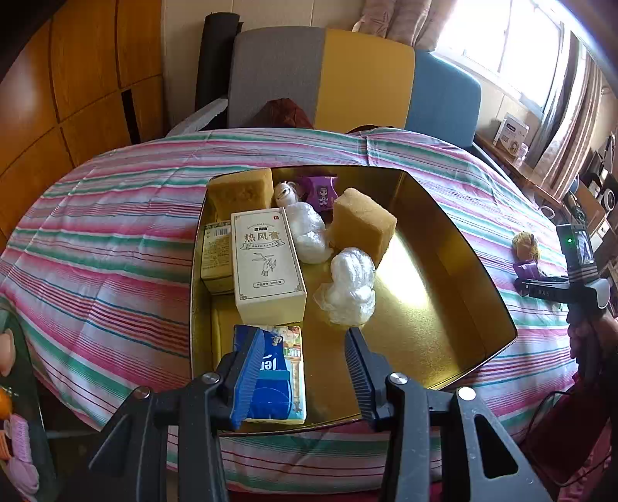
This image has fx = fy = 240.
Operator: Based on this photo, what's the distance between point x=263, y=175 and point x=300, y=227, in mm?
Robot: 71 mm.
Operator: I'd like to know which is nearer the camera: point x=248, y=238 or the gold tray at pixel x=463, y=269.
Robot: Point x=248, y=238.
Operator: Of point x=190, y=402 and point x=300, y=227, which sits deeper in the scene?
Robot: Point x=300, y=227.
Operator: Distance of point x=263, y=175 from the lens, in mm?
Robot: 235 mm.
Operator: Tell me the distance from the viewpoint to point x=464, y=134. In mm, please.
Robot: 763 mm.
